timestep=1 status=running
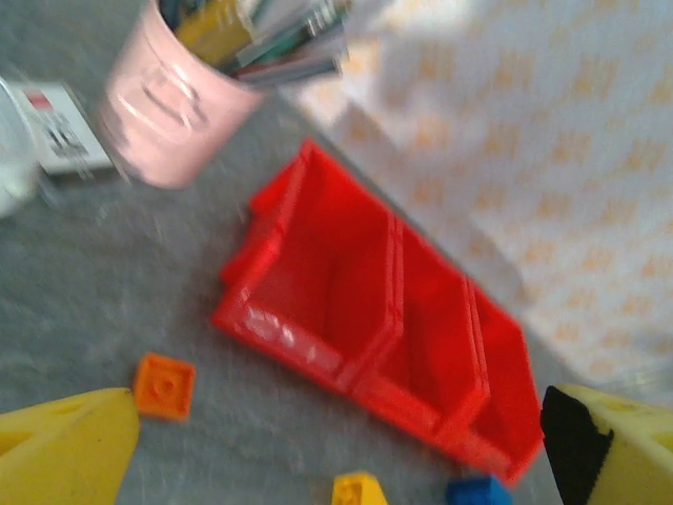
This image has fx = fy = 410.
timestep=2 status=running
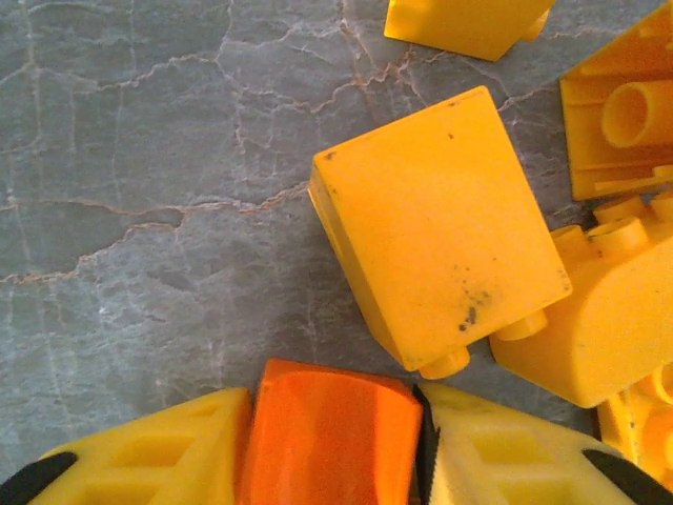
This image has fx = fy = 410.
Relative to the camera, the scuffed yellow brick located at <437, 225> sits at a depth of 6.7 cm.
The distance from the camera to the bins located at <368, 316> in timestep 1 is 35.3 cm.
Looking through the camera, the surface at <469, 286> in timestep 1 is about 46.1 cm away.
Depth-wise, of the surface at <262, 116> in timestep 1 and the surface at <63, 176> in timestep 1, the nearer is the surface at <63, 176> in timestep 1.
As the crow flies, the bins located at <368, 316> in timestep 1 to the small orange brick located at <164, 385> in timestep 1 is 17.2 cm.
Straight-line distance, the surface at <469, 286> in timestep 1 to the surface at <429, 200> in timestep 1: 21.7 cm.
